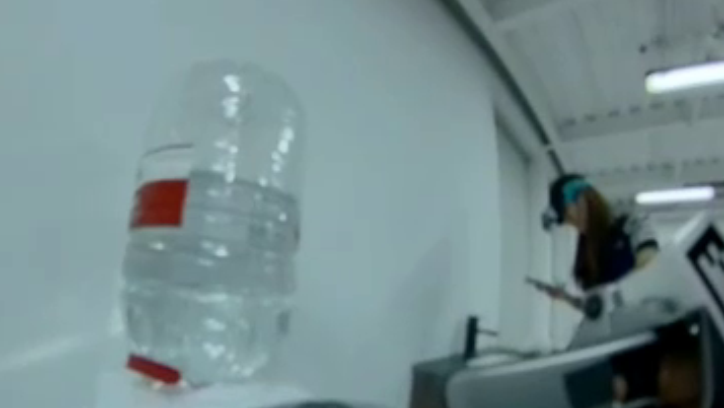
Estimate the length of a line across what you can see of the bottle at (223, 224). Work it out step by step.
Real size ≈ 21.9 cm
Edges: (130, 221), (298, 227)
Apparent size = sqrt((298 - 130)^2 + (227 - 221)^2) = 168 px
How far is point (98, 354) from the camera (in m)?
0.462
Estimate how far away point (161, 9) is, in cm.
56.2
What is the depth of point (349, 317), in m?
0.890
